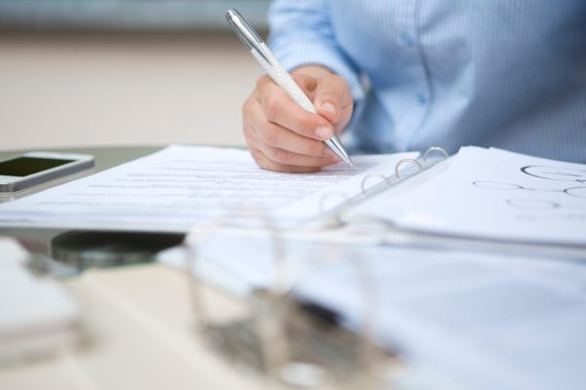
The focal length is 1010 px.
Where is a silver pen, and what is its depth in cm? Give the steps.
Position in the image: (278, 72)
Endpoints: (230, 10), (353, 166)
Size in the image = √((353 − 230)² + (166 − 10)²) = 199 px
True size ≈ 13.2 cm
Depth = focal length × true size / size in the image = 1010 × 13.2 / 199 = 67.0 cm
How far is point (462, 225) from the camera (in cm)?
49.7
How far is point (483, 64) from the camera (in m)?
0.784
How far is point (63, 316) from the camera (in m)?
0.418
